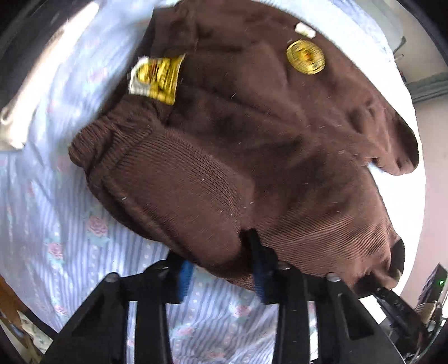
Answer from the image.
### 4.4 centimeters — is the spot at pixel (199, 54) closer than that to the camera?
no

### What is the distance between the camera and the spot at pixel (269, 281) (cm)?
7.0 centimeters, roughly.

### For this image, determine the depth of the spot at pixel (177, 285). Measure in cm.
Close to 7.0 centimeters.

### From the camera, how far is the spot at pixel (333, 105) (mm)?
That's 130 millimeters.

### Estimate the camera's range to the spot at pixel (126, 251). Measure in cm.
Approximately 11.1 centimeters.

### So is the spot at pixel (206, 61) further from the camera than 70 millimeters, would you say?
yes

